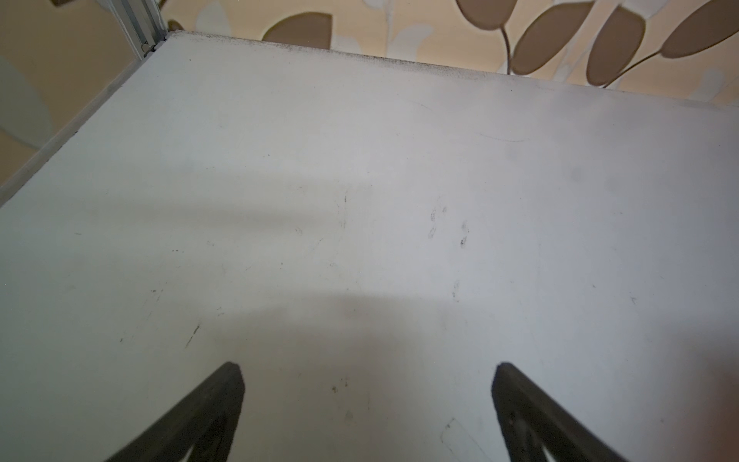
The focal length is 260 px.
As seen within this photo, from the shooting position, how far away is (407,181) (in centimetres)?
22.6

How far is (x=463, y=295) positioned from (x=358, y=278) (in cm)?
7.1

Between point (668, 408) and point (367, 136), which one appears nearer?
point (668, 408)

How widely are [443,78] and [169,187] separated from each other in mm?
330

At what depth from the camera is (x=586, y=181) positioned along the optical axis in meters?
0.257

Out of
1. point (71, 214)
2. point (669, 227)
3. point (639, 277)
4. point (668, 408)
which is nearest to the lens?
point (668, 408)

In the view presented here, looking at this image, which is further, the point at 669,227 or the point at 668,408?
the point at 669,227

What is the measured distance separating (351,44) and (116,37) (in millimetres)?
292

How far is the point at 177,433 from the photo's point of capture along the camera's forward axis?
6.4 centimetres

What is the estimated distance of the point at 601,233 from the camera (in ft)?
0.722

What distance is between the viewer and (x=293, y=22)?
357 mm

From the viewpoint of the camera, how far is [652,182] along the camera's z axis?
27.0 cm

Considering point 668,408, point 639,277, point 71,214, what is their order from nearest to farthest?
point 668,408 → point 71,214 → point 639,277

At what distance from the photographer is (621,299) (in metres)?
0.187

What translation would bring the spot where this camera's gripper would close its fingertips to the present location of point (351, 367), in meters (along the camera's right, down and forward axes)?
(-0.009, 0.020, 0.048)

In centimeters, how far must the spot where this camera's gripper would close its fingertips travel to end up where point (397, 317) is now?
6.8

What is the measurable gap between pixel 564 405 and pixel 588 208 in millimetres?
170

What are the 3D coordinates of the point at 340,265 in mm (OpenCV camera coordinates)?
(-19, 22, 175)

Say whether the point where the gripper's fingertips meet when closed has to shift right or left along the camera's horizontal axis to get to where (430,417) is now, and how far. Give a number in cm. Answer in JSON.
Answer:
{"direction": "right", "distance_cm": 3.3}

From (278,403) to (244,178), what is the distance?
15.2 cm

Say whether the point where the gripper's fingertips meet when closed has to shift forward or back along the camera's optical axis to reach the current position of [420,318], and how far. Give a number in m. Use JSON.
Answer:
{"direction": "forward", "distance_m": 0.067}

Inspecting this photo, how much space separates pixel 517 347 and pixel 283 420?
13.9 cm

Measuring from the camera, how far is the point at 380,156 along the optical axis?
24.0 cm

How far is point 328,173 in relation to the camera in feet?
0.723

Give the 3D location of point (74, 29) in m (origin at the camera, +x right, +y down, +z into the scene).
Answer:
(-0.313, -0.200, 0.274)

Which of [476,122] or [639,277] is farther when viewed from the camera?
[476,122]

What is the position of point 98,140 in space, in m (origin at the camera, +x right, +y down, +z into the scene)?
(-0.221, -0.069, 0.210)
